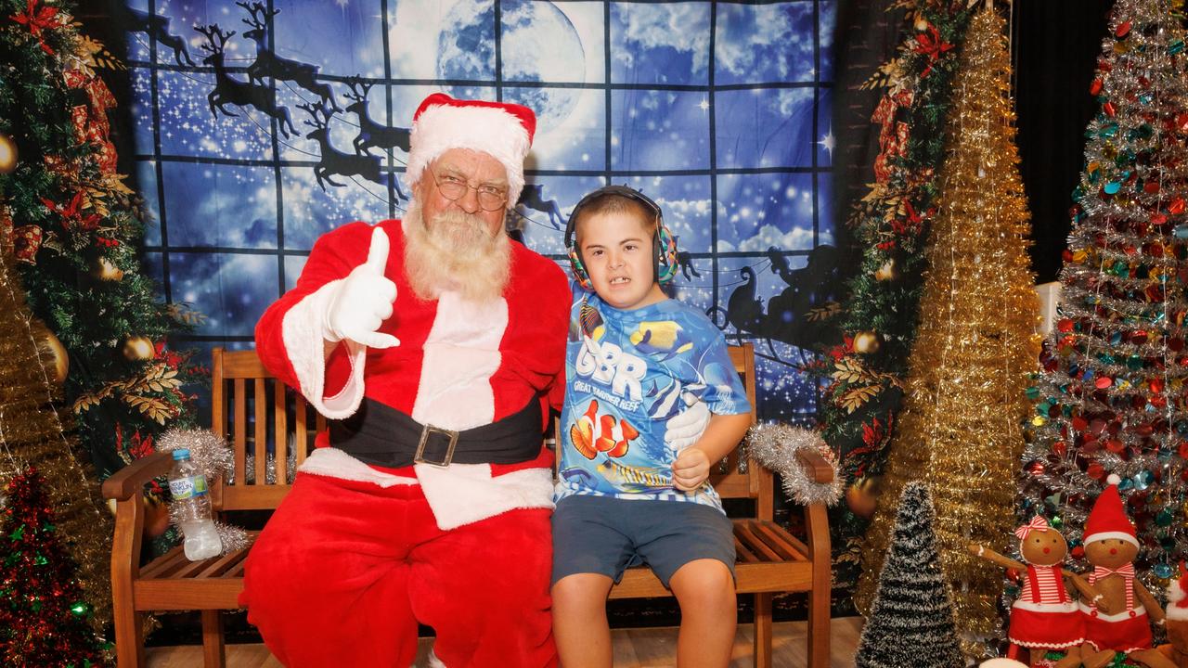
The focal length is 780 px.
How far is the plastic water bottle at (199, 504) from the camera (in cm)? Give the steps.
Opposite edges: (177, 448), (205, 561)
True size ≈ 37.5 cm
Apparent size = sqrt((205 - 177)^2 + (561 - 448)^2) = 116 px
Depth = focal length * true size / apparent size = 780 * 37.5 / 116 = 252.2 cm
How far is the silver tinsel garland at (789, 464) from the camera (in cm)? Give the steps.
Opposite edges: (758, 423), (838, 500)
True size ≈ 37.2 cm
Apparent size = sqrt((838 - 758)^2 + (500 - 423)^2) = 111 px
Depth = focal length * true size / apparent size = 780 * 37.2 / 111 = 261.4 cm
